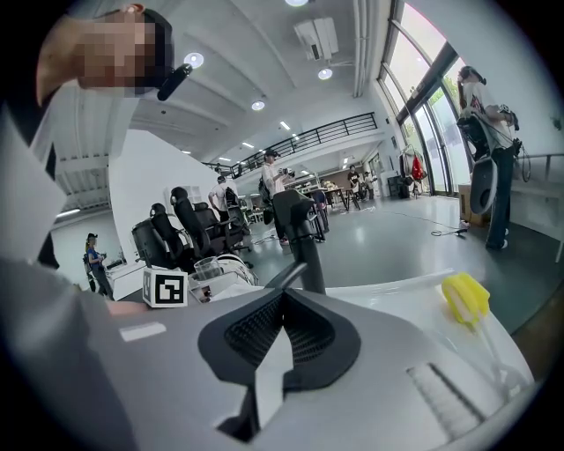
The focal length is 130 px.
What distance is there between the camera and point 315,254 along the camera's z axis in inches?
8.13

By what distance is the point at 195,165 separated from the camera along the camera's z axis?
3527 millimetres

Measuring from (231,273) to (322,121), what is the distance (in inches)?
261.45

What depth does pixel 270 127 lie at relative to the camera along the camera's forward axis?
569.9cm

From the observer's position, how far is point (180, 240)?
1418 millimetres

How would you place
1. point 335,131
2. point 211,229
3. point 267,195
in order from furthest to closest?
1. point 335,131
2. point 267,195
3. point 211,229

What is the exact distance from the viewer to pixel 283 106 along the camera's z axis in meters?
4.954

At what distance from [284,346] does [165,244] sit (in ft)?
6.526

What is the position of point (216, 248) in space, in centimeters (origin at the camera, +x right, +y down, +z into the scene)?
(-71.1, 26.5, 128.4)

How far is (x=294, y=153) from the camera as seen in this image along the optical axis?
539.1 cm

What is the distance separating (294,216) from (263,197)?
225.1cm

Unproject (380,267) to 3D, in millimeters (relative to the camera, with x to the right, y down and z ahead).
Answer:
(835, 384, 984)

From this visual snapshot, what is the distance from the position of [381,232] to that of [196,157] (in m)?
10.088

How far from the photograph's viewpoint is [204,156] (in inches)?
287.15

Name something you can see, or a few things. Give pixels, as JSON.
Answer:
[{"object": "brush", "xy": [464, 297]}]

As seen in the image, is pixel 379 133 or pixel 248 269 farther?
pixel 379 133

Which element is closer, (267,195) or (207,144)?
(267,195)

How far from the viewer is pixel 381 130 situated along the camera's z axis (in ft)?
12.519
